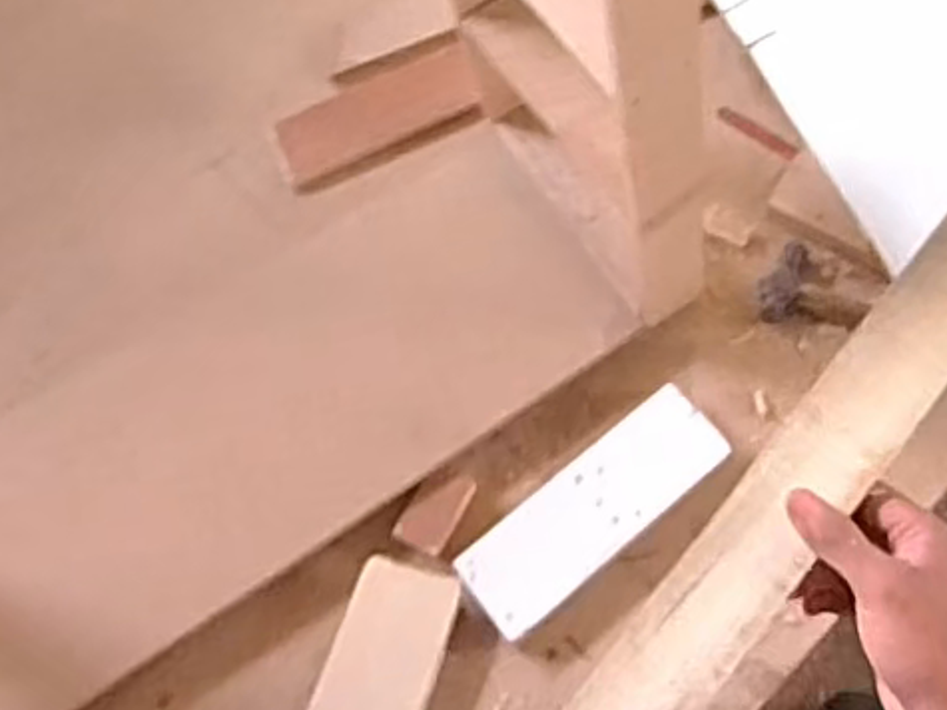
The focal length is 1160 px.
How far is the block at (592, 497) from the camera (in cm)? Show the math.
Edges: (479, 610), (708, 418)
Real size ~ 19.3 cm
Size in pixels = sqrt((708 - 479)**2 + (610 - 418)**2) = 299 px
Distance from the camera = focal length * real size / size in pixels = 1160 * 19.3 / 299 = 74.9 cm
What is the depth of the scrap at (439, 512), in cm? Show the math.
Edges: (465, 475), (419, 556)
Real size ~ 6.1 cm
Size in pixels = sqrt((465 - 419)**2 + (556 - 475)**2) = 93 px
Distance from the camera = focal length * real size / size in pixels = 1160 * 6.1 / 93 = 76.1 cm
